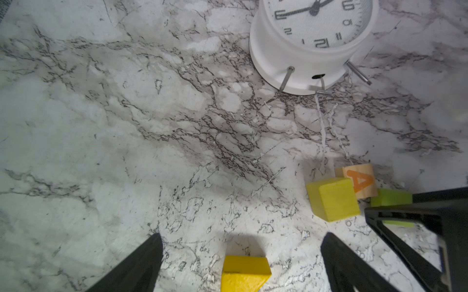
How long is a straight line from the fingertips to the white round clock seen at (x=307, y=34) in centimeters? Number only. 16.8
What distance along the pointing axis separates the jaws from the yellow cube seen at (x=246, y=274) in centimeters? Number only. 1.6
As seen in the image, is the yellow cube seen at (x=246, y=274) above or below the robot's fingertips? below
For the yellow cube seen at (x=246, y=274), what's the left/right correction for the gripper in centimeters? 0.5 right
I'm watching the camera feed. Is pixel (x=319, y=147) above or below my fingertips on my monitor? above
